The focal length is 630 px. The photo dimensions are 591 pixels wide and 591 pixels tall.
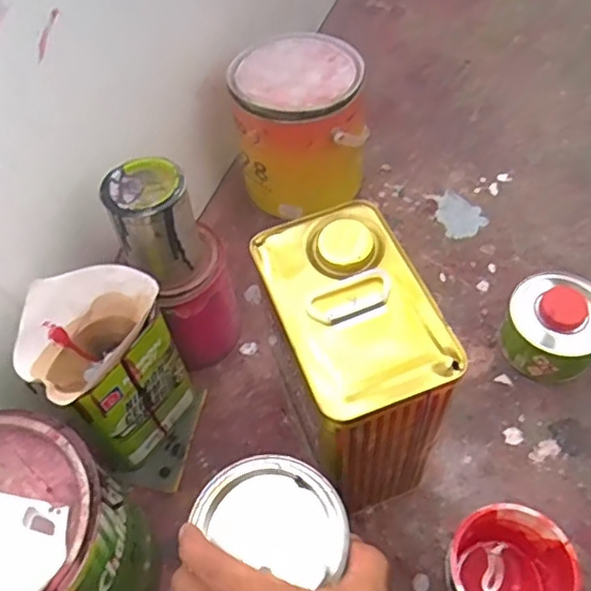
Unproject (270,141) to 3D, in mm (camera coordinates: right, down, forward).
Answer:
(-29, -179, 737)

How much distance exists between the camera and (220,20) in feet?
3.649

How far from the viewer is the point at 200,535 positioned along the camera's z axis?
1.347 feet

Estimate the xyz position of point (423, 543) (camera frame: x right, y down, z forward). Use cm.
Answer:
(12.0, 23.3, 59.3)

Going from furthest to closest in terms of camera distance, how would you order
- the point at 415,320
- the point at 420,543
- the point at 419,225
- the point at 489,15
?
the point at 489,15 → the point at 419,225 → the point at 420,543 → the point at 415,320

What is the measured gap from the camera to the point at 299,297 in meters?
0.460

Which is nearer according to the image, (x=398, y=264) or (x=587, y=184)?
(x=398, y=264)

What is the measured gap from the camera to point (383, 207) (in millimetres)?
834

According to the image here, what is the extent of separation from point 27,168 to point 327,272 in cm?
26.5

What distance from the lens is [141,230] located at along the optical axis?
0.564 metres

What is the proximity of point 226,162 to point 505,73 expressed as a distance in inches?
18.38

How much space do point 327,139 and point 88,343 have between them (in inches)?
13.83

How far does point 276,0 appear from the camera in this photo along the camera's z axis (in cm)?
108.1

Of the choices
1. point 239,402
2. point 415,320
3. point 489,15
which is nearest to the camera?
point 415,320

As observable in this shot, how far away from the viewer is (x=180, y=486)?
0.642 meters

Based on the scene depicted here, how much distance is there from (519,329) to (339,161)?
28.5 cm

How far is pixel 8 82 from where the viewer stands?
480mm

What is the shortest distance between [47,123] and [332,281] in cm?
27.8

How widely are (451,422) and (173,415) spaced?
291 mm

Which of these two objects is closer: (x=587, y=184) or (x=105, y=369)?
(x=105, y=369)

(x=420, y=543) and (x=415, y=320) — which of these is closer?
(x=415, y=320)

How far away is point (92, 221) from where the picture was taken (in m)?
0.611

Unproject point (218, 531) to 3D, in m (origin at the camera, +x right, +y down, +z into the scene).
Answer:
(-0.057, 0.177, 0.473)
